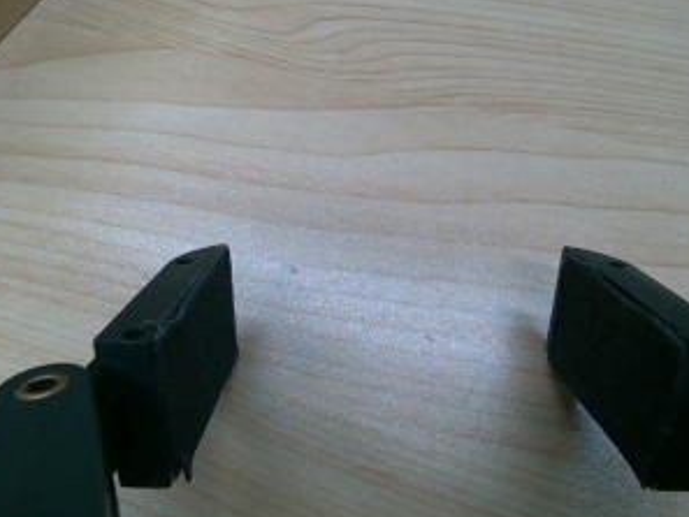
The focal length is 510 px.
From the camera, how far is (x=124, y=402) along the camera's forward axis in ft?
0.200

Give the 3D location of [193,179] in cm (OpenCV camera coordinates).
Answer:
(-3.8, -2.0, 12.7)

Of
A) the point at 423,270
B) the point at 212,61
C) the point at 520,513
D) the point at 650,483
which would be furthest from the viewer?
the point at 212,61

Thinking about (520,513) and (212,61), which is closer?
(520,513)

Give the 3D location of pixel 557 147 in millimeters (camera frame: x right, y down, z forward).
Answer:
(56, -29, 131)

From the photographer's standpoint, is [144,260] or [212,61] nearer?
[144,260]

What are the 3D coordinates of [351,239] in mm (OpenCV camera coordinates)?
(2, -4, 118)

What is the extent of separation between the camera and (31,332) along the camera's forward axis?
0.354 feet

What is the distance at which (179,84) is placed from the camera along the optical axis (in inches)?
5.68

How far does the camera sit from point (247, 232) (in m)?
0.120

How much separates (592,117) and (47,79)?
154 millimetres

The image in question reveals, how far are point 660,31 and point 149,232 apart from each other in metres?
0.161

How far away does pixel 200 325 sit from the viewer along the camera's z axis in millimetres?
73

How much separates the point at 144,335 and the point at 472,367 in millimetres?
67

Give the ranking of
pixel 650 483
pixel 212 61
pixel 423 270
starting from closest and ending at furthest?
pixel 650 483 < pixel 423 270 < pixel 212 61

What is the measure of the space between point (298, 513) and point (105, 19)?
0.154 meters

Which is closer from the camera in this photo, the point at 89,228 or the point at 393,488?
the point at 393,488

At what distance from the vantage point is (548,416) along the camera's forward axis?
0.098m

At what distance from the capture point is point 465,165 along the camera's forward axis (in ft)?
0.421

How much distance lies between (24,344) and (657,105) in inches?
6.65

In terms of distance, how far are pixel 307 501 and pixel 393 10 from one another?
0.466 ft

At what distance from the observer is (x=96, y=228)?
0.121 metres

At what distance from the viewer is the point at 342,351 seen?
0.345 feet
